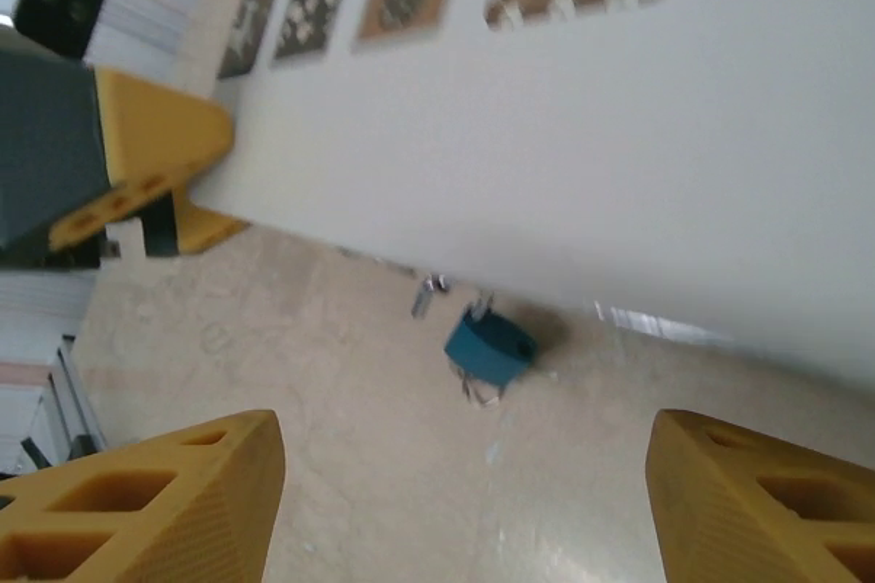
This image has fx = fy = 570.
Question: Looking at the image, how far left or right of the fingertips is the teal padlock at (490, 348)?
Answer: 0.007 m right

Question: How deep is the teal padlock at (490, 348) relative to the fingertips, in the gripper's pointing direction?
Answer: approx. 0.067 m

